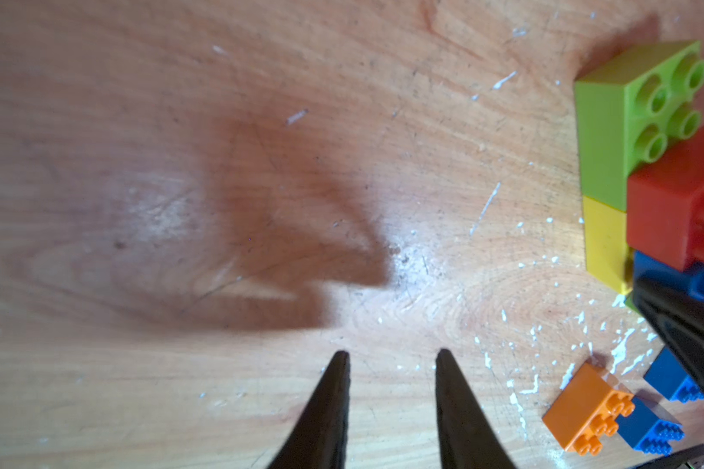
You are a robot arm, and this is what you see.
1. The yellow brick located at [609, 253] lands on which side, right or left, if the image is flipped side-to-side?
left
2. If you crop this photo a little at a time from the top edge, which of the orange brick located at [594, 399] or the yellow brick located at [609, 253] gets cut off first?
the yellow brick
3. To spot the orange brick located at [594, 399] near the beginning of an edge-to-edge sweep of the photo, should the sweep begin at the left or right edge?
right
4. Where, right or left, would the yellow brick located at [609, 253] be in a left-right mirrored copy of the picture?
left
